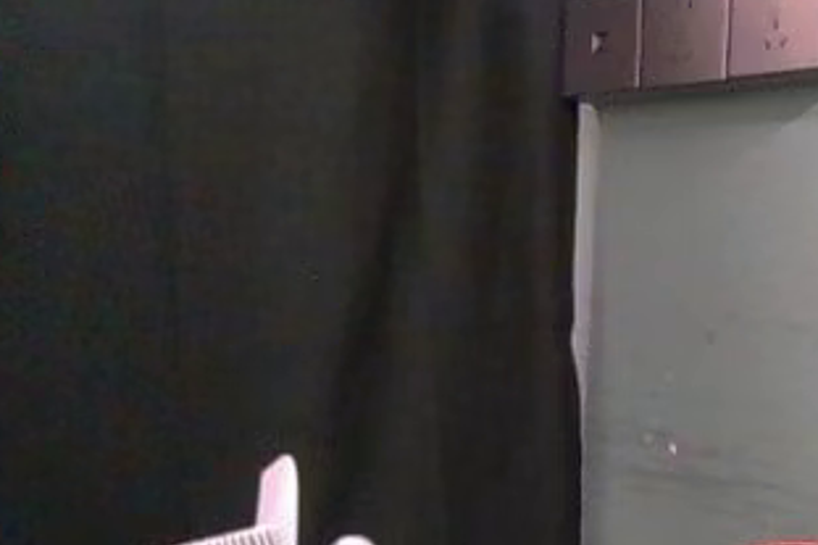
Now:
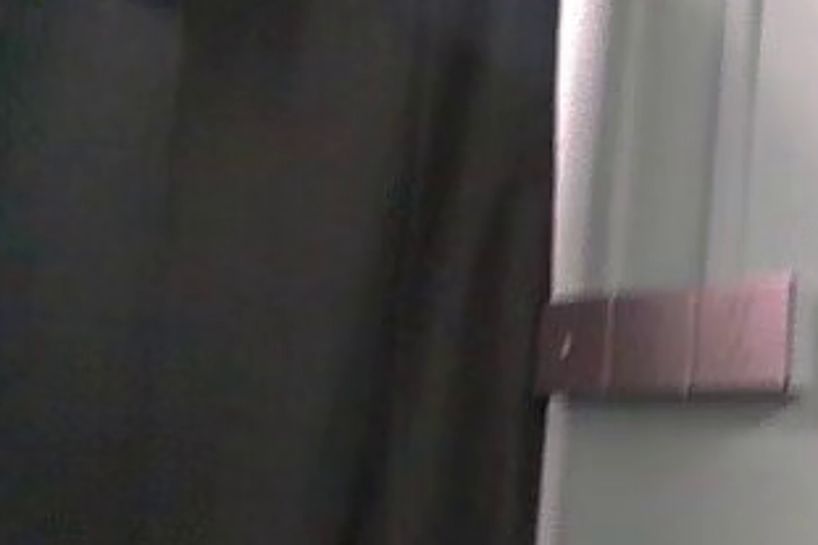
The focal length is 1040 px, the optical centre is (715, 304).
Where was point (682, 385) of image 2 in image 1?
[719, 73]
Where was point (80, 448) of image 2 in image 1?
[99, 153]
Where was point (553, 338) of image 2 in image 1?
[581, 34]
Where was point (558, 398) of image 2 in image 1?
[589, 101]
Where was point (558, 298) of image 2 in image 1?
out of view
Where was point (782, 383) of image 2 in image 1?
out of view
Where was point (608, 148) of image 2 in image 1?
out of view
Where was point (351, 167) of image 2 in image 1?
out of view
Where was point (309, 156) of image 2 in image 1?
out of view
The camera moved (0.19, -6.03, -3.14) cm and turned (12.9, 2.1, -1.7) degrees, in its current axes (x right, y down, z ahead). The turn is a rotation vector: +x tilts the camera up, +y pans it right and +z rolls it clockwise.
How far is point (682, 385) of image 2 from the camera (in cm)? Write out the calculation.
Match in image 1: (719, 73)
Lens distortion: small
With the camera's turn undone = (719, 73) rotated by (-12.9, -2.1, 1.7) degrees = (684, 310)
Parallax in y = 310 - 385 = -75 px
Pixels from centre = 310 - 304 = 6 px
Depth = (focal length * move down - pixels from centre * move ahead) / parallax = (1040 * (-6.03) - 6 * (-3.14)) / (-75) = (-6271.2 - (-18.84)) / (-75) = -6252.36 / (-75) = 83.4 cm
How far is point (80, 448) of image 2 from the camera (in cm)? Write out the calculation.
Match in image 1: (99, 153)
Lens distortion: too large to triangulate
Depth: about 72.5 cm
